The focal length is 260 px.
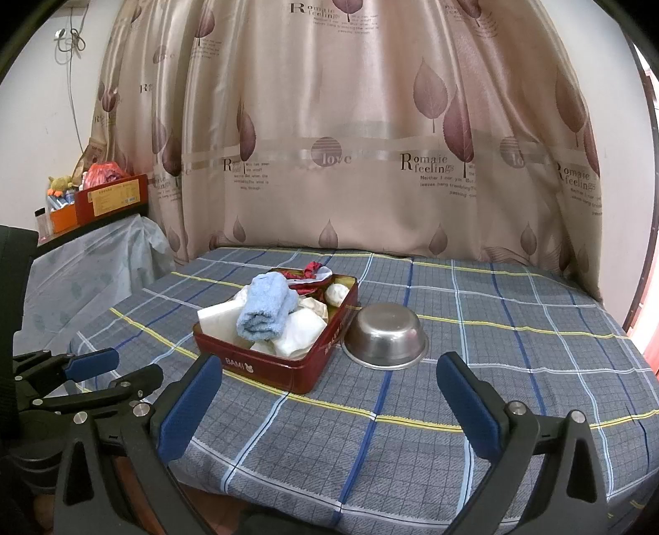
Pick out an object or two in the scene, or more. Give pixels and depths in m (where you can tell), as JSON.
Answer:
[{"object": "blue-grey plaid cloth", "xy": [476, 371]}, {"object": "beige curtain", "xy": [330, 134], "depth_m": 0.573}, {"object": "red carton", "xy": [111, 198]}, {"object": "plastic-draped shelf", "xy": [80, 262]}, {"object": "upturned steel bowl", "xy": [386, 335], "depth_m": 0.311}]

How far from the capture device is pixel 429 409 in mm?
232

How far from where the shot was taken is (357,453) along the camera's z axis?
0.188 metres

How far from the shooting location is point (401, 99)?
468 mm

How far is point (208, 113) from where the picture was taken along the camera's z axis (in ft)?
2.064

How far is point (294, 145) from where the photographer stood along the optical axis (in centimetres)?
58.9

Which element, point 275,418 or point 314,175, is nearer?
point 275,418

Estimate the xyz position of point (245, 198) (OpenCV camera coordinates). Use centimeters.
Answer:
(-24.0, -19.9, 69.2)

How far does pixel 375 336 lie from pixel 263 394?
0.513ft

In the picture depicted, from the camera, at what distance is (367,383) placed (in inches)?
10.94

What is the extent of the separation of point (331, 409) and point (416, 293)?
1.027 feet

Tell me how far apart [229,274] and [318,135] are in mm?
410

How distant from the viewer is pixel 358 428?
217mm

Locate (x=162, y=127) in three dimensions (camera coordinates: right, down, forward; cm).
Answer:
(-53.3, -45.7, 60.5)

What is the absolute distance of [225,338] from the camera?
31.0 centimetres

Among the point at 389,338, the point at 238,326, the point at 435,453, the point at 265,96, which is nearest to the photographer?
the point at 435,453

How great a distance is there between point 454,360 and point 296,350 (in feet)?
0.738

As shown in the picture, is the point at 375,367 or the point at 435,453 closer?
the point at 435,453
